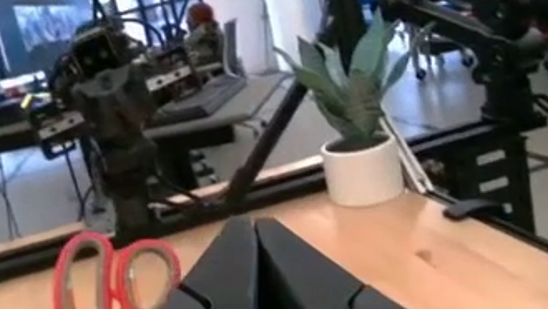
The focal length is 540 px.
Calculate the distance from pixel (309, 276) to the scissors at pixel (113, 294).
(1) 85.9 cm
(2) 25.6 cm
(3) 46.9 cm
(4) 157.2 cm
2
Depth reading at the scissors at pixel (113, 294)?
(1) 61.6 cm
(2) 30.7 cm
2
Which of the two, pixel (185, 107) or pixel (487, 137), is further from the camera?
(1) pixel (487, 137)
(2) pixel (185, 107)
2
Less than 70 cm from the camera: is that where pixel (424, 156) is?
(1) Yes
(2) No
2
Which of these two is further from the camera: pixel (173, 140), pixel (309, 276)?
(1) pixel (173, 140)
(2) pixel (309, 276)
1
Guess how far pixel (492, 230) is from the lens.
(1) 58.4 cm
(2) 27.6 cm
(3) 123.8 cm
1
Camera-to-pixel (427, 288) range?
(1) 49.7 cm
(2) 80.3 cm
1
